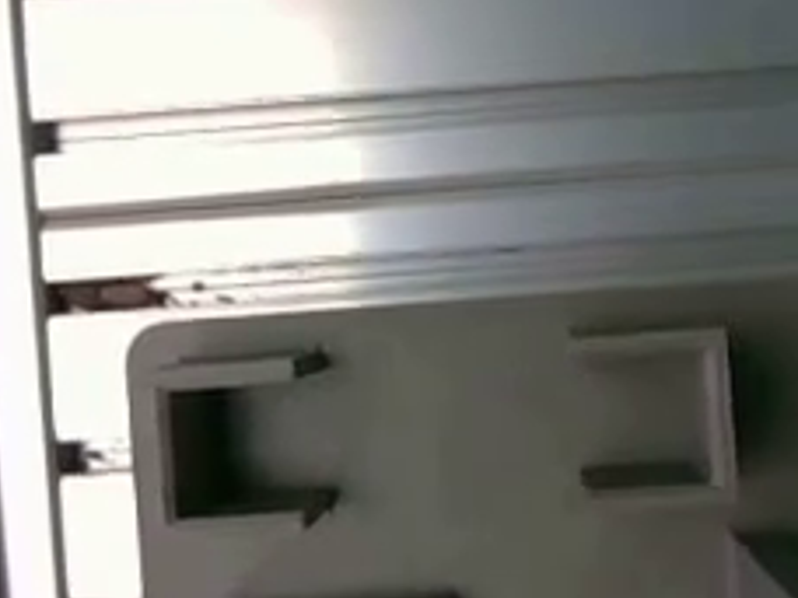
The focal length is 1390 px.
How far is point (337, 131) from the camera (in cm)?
34.3
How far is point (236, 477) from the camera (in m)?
0.34
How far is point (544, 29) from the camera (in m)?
0.34
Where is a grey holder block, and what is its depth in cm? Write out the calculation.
Location: (204, 400)
Endpoints: (234, 360), (248, 534)
Span in pixels = √((248 − 234)² + (534 − 360)²) = 175 px
Real span ≈ 3.8 cm
Distance = focal length × real span / span in pixels = 1390 × 3.8 / 175 = 30.2 cm
